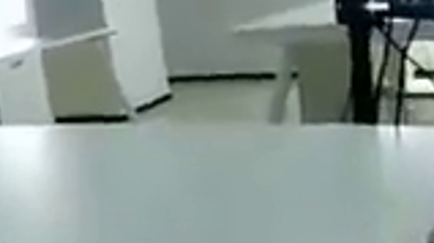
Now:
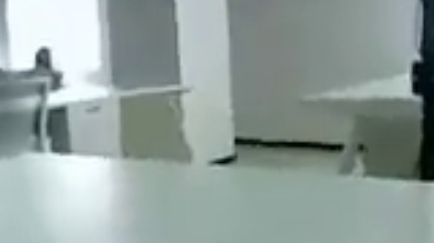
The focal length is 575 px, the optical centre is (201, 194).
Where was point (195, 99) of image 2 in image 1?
[122, 41]
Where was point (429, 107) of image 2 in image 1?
[357, 37]
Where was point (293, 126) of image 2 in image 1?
[224, 59]
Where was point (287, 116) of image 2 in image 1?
[218, 48]
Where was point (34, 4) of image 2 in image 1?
out of view
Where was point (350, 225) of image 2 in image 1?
[267, 192]
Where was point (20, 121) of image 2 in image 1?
out of view
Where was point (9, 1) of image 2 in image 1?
out of view
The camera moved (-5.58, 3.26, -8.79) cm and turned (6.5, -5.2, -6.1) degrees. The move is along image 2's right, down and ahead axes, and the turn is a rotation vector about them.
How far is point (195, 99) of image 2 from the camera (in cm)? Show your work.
Same point in image 1: (122, 41)
Lens distortion: too large to triangulate
Depth by eye ≈ 492.0 cm
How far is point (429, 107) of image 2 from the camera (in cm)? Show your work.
Same point in image 1: (357, 37)
Lens distortion: too large to triangulate
Depth by eye ≈ 96.2 cm
